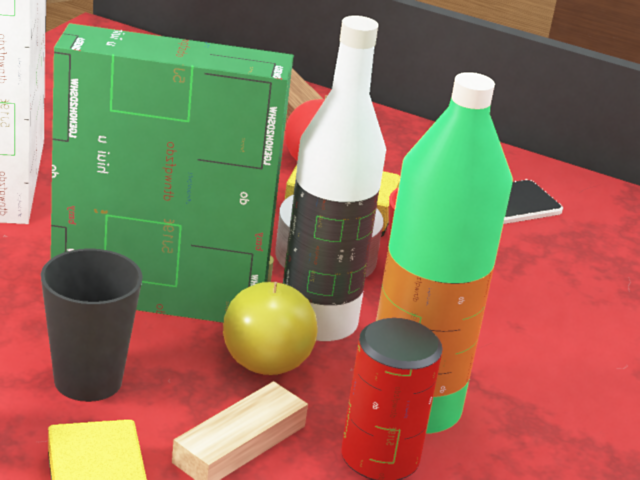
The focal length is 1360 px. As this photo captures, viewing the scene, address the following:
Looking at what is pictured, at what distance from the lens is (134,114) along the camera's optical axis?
116.0 cm

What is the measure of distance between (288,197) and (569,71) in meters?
0.409

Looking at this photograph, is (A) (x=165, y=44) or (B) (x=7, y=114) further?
(B) (x=7, y=114)

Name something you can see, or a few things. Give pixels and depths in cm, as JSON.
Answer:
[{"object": "cup", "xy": [90, 326], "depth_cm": 109.2}, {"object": "can", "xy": [390, 398], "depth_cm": 105.3}]

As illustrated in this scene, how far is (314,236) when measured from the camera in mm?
1204

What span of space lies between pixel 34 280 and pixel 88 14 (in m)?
0.655

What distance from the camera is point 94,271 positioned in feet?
3.781

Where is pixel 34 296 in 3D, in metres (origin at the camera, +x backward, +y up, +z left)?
(-1.265, -0.053, 0.266)

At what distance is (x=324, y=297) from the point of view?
1233 millimetres

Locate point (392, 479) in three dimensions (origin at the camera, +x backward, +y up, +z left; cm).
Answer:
(-109.6, -19.4, -5.9)

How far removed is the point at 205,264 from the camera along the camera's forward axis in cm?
123.2

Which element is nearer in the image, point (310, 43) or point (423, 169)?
point (423, 169)

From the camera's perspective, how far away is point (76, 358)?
3.655 feet

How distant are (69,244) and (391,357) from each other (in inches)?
13.88

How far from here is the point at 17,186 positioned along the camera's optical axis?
1347mm

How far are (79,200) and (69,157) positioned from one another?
0.043 m

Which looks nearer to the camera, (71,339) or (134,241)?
(71,339)

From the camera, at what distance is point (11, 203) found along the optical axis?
135.7 centimetres
